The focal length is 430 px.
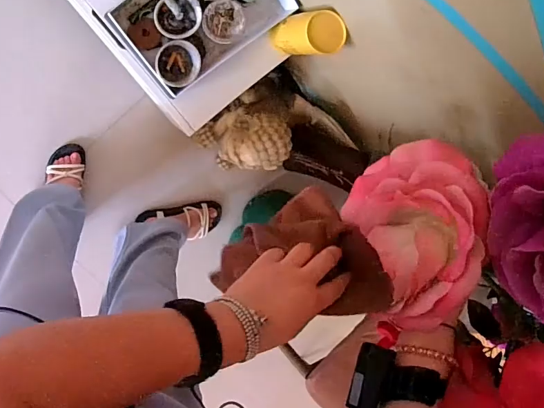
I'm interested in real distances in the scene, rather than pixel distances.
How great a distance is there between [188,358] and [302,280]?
0.13 metres

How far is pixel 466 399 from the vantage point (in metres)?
0.37

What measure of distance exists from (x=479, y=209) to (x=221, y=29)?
0.58 meters

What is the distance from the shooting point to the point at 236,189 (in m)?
1.23

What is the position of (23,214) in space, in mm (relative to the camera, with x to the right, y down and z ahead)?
(-537, 13, 810)

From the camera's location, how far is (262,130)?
3.159 feet

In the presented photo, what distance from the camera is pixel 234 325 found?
13.28 inches

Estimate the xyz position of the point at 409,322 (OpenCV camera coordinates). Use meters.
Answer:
(0.140, 0.117, 0.402)

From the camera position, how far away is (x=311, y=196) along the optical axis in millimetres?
508

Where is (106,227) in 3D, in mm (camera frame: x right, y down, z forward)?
(-442, 59, 1080)

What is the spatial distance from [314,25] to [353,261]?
1.476 ft

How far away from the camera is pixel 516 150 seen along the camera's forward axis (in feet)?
1.14

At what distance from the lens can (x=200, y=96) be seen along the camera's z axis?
2.664ft

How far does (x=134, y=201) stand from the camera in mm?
1108

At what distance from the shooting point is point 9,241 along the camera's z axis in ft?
2.28

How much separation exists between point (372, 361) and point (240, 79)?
63.0 centimetres
